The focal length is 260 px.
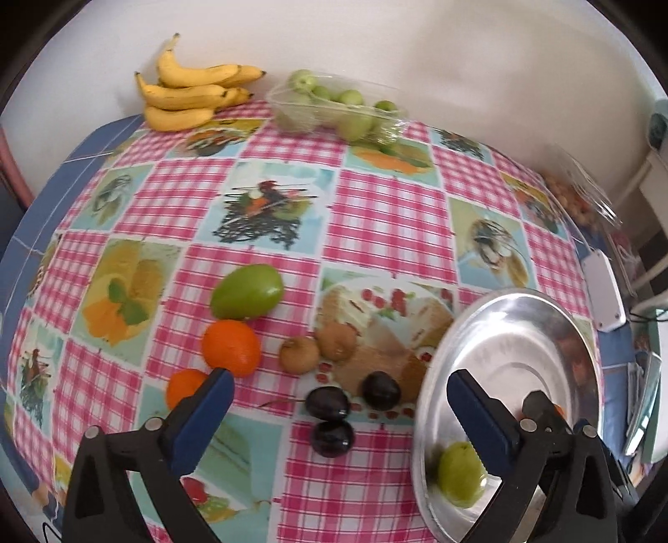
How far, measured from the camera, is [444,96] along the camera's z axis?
0.306m

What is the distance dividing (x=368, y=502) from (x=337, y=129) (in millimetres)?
378

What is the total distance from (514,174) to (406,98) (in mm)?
226

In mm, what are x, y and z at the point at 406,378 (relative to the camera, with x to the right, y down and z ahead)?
(50, 62, 178)

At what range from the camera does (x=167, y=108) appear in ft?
0.868

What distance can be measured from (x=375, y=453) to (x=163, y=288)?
0.213 metres

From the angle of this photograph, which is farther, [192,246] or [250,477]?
[192,246]

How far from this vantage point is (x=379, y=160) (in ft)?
0.918

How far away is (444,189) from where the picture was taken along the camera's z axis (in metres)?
0.271

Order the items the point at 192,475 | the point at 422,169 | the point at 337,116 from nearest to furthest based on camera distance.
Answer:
the point at 192,475 < the point at 337,116 < the point at 422,169

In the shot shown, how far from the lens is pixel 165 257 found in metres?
0.197

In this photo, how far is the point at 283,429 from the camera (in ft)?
0.502

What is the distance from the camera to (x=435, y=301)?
207 mm

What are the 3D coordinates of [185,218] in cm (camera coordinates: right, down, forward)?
(-15.4, -7.6, 21.7)

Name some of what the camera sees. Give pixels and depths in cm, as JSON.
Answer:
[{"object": "green mango", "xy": [246, 291], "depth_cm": 16.0}, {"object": "bowl", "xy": [522, 334], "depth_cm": 19.9}]

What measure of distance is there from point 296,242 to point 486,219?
8.74 inches

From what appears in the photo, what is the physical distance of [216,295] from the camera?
162mm

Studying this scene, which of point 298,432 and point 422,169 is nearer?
point 298,432
